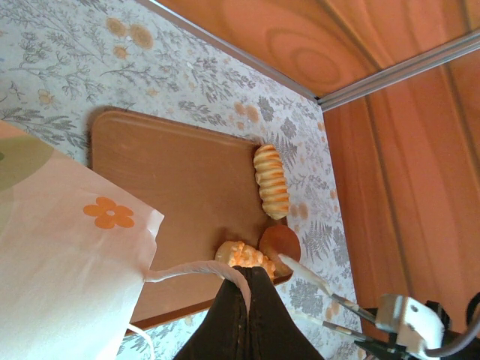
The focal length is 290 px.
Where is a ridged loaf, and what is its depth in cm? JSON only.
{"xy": [271, 182], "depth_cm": 55.0}
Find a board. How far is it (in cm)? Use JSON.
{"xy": [180, 180], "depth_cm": 43.4}
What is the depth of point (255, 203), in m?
0.55
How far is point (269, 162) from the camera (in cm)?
55.6
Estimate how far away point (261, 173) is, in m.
0.56
